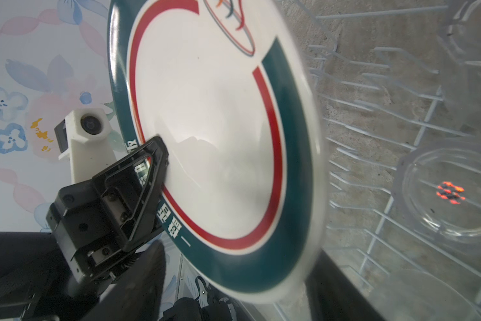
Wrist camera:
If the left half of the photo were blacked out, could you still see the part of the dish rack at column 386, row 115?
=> yes
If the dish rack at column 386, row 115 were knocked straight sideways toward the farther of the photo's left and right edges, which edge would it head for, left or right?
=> left
